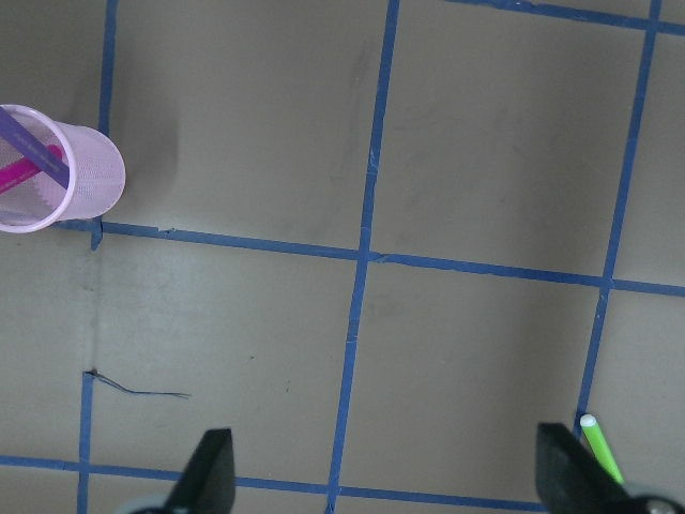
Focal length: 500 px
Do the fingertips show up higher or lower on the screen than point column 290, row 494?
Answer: Higher
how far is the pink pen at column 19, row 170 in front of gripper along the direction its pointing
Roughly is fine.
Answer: 0.22 m
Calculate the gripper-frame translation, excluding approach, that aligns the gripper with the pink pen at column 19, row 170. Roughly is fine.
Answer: Left by 0.26 m / up by 0.10 m
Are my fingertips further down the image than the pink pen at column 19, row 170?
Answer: Yes
